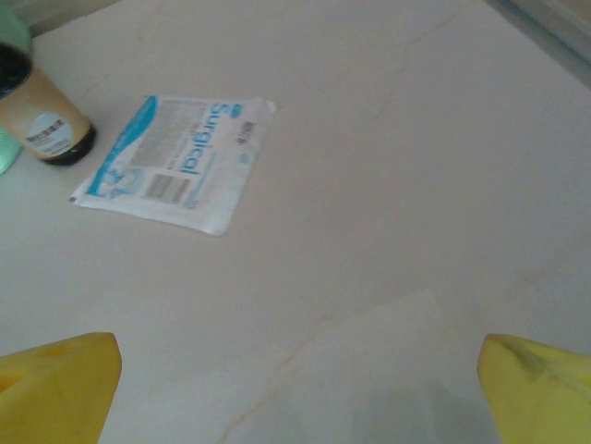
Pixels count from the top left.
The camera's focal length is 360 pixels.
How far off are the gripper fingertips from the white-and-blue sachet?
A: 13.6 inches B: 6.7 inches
B: 6.7 inches

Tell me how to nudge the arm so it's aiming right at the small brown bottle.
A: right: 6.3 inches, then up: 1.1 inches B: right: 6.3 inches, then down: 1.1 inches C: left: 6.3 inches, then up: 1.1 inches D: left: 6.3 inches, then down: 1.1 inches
C: left: 6.3 inches, then up: 1.1 inches

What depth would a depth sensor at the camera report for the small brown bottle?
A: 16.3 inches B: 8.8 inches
B: 8.8 inches

